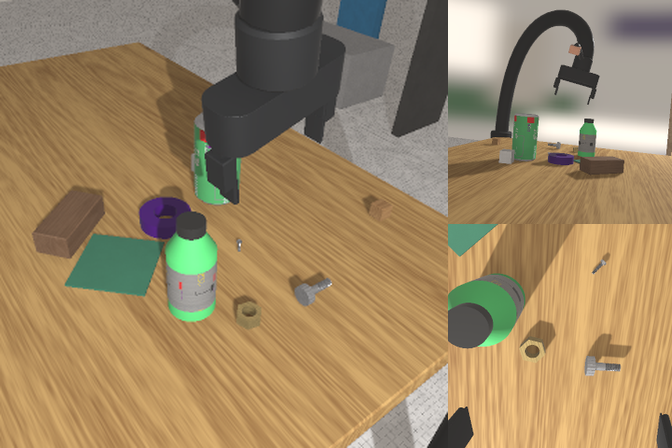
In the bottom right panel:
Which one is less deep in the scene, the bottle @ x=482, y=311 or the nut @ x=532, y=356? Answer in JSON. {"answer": "bottle"}
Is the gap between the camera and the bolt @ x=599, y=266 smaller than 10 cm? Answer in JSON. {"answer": false}
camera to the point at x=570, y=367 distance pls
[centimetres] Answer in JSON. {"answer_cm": 33.5}
